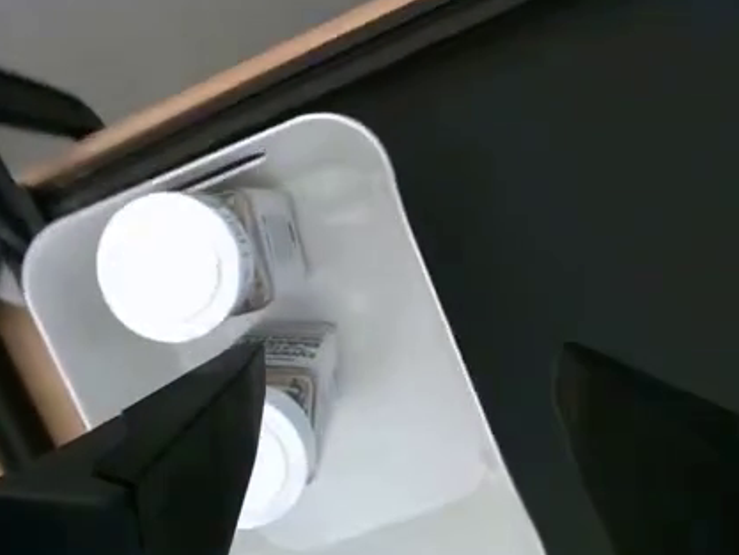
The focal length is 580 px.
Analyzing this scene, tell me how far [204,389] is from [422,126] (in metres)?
0.206

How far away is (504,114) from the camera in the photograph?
0.858 ft

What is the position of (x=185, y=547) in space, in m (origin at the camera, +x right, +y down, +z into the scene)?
(-0.023, 0.034, 0.071)

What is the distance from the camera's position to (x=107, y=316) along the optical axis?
8.36 inches

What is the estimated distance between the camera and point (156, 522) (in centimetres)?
6.4

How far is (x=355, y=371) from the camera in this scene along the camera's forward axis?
0.276 m

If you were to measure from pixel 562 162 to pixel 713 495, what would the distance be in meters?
0.217

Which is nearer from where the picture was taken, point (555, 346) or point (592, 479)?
point (592, 479)

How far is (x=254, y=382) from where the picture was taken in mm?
99

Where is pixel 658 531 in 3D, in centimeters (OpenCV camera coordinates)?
(3.8, 3.4, 7.7)

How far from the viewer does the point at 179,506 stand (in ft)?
0.228

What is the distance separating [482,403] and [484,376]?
0.044 ft

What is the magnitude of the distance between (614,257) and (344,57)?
15.2 centimetres

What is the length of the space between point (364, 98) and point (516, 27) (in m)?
0.074

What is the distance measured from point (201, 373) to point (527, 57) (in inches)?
8.83

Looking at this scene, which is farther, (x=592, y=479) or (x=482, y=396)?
(x=482, y=396)

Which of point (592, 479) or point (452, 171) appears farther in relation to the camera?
point (452, 171)

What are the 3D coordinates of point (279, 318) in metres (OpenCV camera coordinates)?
(-0.043, 0.019, 0.271)

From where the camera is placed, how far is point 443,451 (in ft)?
0.919

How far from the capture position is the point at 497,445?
0.280 m

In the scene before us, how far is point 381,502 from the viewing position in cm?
28.6
